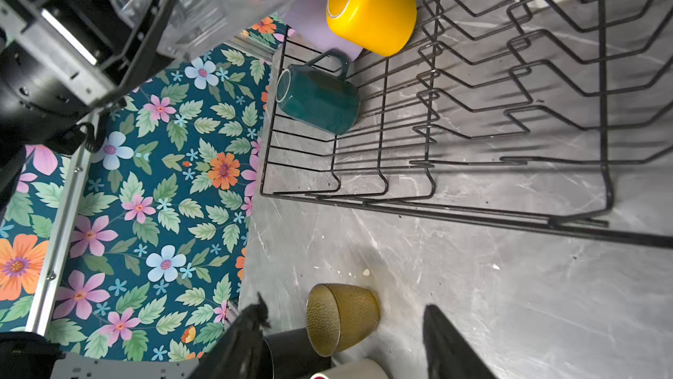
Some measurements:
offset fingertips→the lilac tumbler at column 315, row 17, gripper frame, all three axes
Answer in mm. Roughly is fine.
28 mm to the left / 93 mm up / 379 mm forward.
